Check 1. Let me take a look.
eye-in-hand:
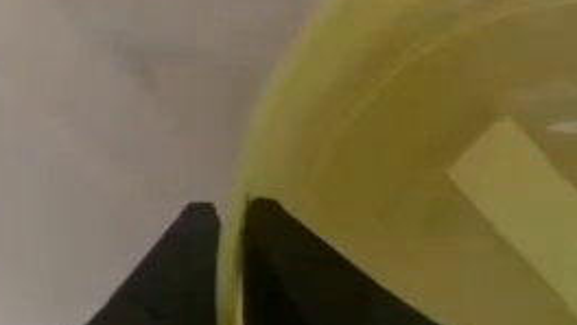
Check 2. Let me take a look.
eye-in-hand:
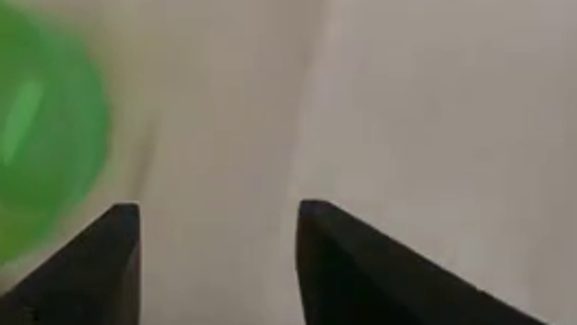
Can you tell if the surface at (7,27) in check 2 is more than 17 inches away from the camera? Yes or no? no
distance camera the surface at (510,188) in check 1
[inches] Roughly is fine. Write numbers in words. five inches
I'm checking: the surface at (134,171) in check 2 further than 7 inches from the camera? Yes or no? yes
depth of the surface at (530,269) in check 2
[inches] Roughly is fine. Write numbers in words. eleven inches
